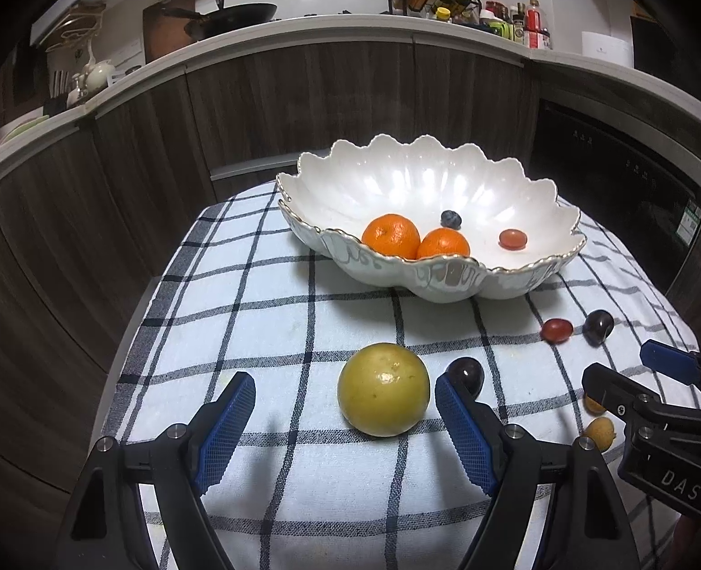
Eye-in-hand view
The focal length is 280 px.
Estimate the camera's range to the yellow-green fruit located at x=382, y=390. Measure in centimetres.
11.4cm
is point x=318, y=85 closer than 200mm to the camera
nope
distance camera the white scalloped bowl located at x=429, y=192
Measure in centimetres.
32.7cm
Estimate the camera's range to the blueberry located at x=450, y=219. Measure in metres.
0.261m
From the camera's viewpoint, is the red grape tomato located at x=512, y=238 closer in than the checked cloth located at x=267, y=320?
nope
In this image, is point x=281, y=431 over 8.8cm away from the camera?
yep
